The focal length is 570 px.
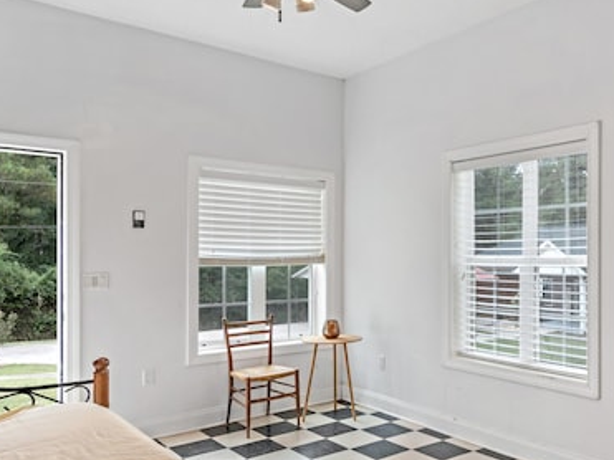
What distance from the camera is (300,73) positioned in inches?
195

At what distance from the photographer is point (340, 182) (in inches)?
201

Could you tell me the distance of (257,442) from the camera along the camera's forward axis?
154 inches

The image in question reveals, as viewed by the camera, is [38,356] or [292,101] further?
[38,356]

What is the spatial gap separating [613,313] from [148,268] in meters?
3.08

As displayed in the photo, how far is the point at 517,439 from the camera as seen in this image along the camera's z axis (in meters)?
3.45

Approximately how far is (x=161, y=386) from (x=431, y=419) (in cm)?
199

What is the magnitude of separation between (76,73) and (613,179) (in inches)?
135

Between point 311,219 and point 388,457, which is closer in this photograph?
point 388,457

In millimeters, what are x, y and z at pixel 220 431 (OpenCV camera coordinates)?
(-618, 1484, 4199)

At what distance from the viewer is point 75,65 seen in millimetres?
3992

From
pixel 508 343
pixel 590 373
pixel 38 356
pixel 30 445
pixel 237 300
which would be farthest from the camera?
pixel 38 356

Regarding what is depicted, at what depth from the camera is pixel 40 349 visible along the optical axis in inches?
281

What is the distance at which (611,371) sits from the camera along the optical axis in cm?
296

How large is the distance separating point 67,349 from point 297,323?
6.00ft

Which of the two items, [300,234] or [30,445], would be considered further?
[300,234]

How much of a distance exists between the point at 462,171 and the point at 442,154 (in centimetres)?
21

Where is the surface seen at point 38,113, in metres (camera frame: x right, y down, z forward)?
(-1.68, -0.73, 3.86)

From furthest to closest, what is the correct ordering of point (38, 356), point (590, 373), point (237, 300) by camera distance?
point (38, 356) > point (237, 300) > point (590, 373)

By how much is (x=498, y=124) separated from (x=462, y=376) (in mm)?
1771

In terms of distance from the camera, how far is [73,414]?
2.47m

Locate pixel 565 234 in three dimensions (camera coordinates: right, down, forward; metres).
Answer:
(1.58, 0.03, 3.30)

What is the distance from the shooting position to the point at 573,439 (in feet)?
10.3
